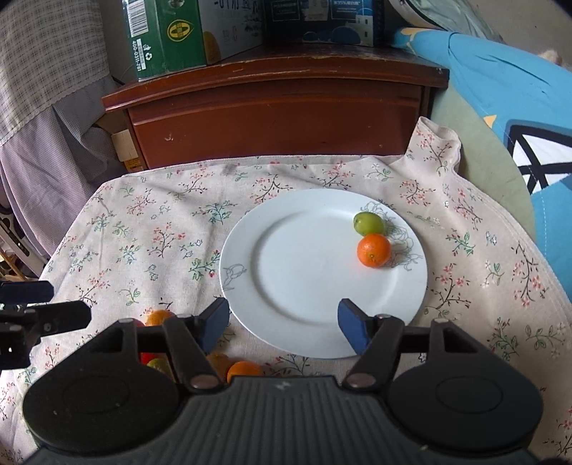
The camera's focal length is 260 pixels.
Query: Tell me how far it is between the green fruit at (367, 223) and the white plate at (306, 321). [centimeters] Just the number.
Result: 11.9
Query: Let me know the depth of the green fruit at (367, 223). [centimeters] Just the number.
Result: 26.6
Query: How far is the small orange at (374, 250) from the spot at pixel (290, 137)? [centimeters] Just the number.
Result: 21.4
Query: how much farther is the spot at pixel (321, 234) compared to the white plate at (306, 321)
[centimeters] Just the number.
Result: 7.0
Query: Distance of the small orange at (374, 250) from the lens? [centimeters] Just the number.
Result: 23.8
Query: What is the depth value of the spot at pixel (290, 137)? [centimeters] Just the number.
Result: 36.2
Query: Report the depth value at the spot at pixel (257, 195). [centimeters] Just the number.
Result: 34.9
